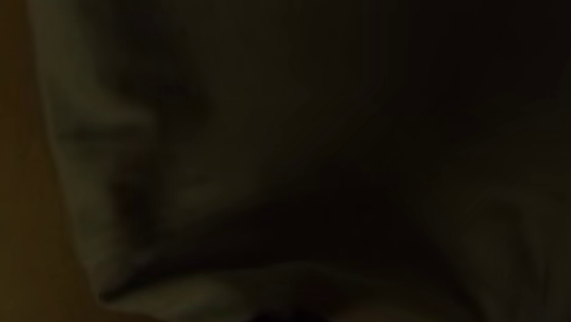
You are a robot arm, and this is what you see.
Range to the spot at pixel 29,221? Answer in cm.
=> 13.3 cm.
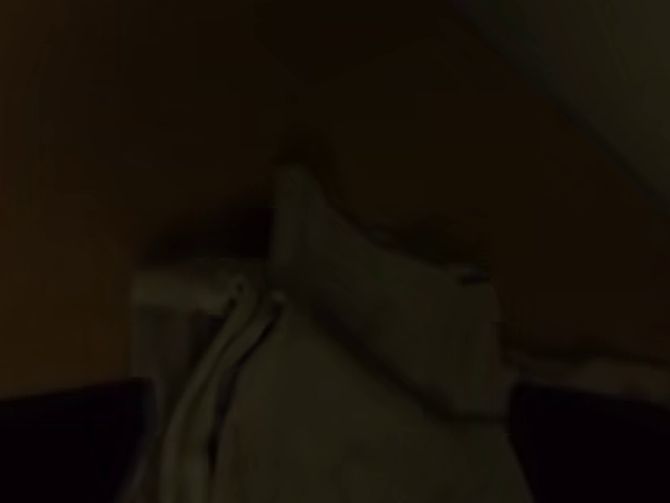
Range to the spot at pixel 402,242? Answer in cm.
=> 34.6 cm.
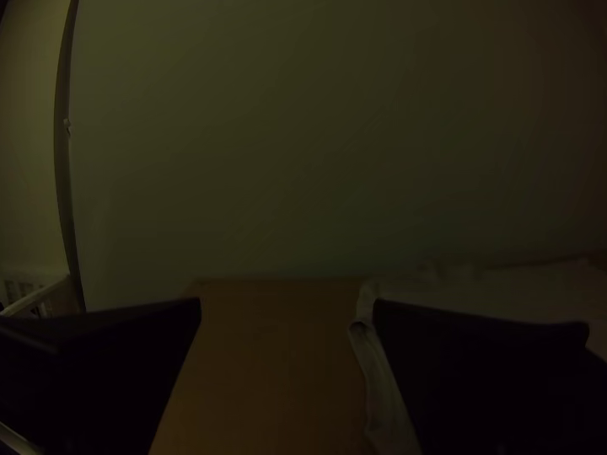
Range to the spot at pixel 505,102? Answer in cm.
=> 52.0 cm.
